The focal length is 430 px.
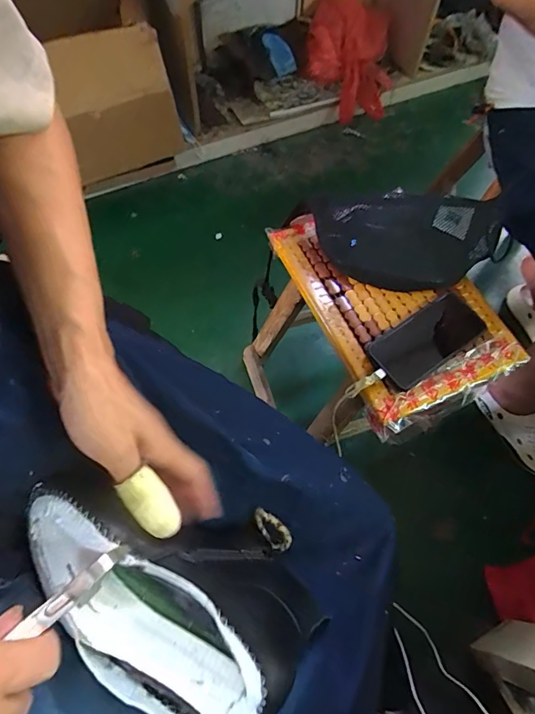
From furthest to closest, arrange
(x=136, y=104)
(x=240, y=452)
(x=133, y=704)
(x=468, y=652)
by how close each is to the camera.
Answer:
(x=136, y=104) → (x=468, y=652) → (x=240, y=452) → (x=133, y=704)

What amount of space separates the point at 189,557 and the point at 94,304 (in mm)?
205

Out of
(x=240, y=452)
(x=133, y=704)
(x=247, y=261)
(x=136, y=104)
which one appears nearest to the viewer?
(x=133, y=704)

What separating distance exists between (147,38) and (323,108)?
666 millimetres

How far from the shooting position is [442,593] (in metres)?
0.866

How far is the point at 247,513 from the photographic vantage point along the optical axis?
0.436 m

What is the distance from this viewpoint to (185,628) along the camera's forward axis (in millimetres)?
293

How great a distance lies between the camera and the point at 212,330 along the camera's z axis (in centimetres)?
124.8

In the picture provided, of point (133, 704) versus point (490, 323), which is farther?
point (490, 323)

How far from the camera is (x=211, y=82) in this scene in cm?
136.8

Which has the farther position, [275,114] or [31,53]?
[275,114]

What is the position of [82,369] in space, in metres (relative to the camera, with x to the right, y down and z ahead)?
(-0.133, 0.009, 0.307)

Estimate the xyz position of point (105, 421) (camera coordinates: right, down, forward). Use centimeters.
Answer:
(-11.4, 4.5, 30.1)

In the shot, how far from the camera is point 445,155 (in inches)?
53.17

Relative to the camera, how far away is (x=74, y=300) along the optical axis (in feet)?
1.015

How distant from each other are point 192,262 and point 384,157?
2.412 feet

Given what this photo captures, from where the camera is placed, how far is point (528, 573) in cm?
86.2

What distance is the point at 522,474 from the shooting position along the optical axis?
0.963 metres

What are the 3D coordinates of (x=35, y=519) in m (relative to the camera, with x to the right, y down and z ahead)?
(-0.181, 0.127, 0.334)

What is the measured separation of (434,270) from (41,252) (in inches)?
20.15

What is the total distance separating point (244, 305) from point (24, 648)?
1.050 metres

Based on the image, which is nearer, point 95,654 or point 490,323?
point 95,654

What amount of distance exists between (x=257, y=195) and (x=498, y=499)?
3.434 ft
